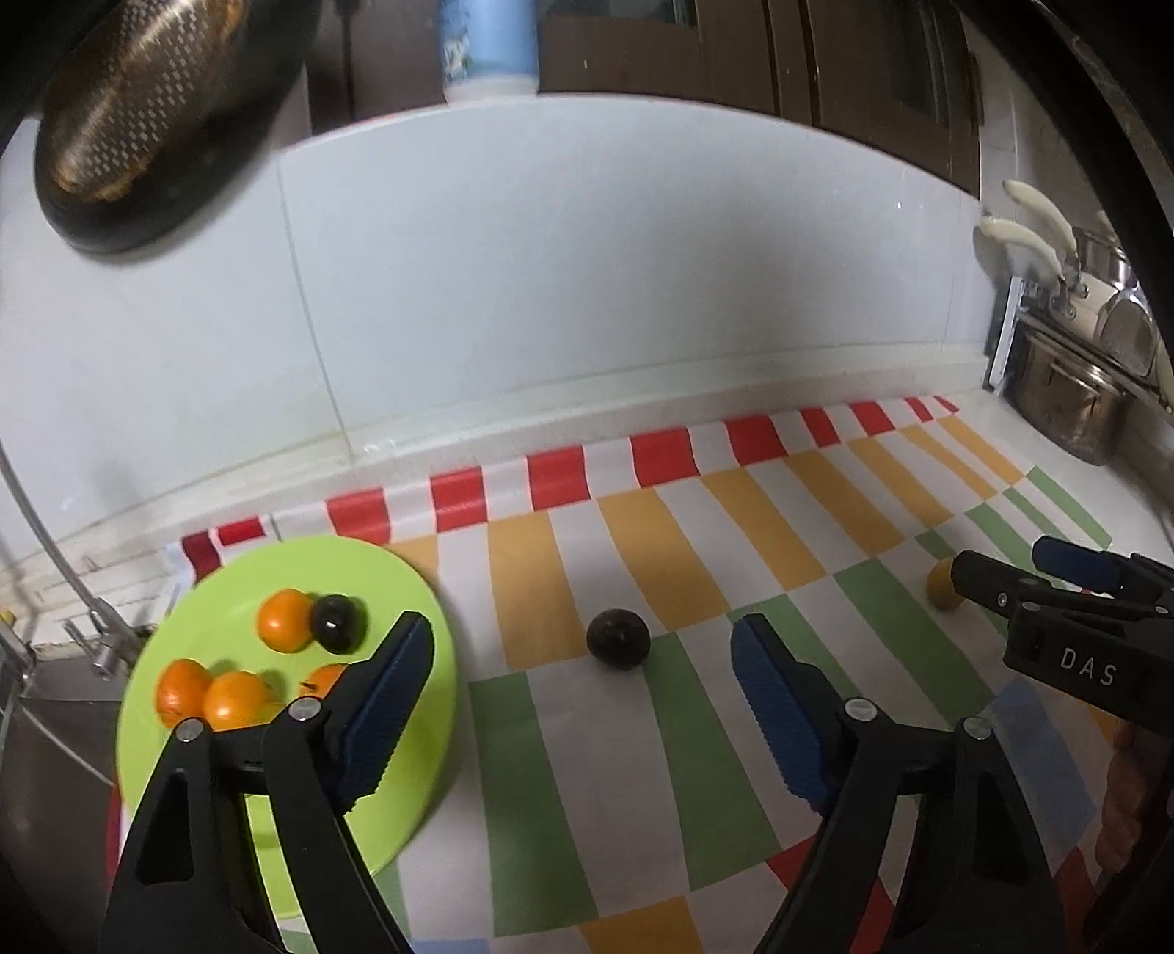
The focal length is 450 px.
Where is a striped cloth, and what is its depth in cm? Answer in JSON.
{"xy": [661, 558], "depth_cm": 24.3}
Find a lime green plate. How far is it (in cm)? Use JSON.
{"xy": [412, 588], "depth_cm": 21.1}
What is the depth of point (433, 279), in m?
0.226
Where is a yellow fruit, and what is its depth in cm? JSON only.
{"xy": [938, 585], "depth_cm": 18.4}
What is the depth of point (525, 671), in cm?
19.3
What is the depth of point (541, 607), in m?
0.223
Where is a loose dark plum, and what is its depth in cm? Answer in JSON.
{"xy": [618, 639], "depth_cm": 18.1}
